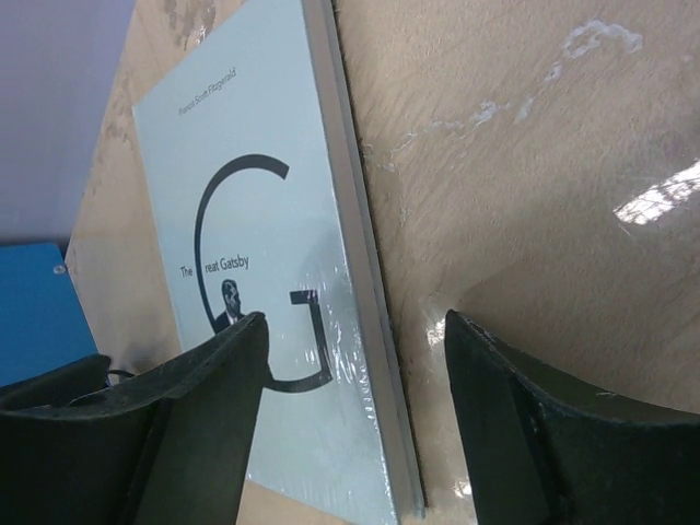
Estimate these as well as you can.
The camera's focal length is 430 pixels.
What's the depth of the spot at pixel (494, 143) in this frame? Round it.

13 centimetres

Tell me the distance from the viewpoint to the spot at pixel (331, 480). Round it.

18 centimetres

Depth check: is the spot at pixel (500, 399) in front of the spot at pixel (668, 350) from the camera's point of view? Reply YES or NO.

YES

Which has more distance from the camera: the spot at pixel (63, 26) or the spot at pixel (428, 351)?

The spot at pixel (63, 26)

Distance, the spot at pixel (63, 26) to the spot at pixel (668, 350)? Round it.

36 centimetres

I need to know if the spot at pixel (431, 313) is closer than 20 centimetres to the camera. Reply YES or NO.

YES

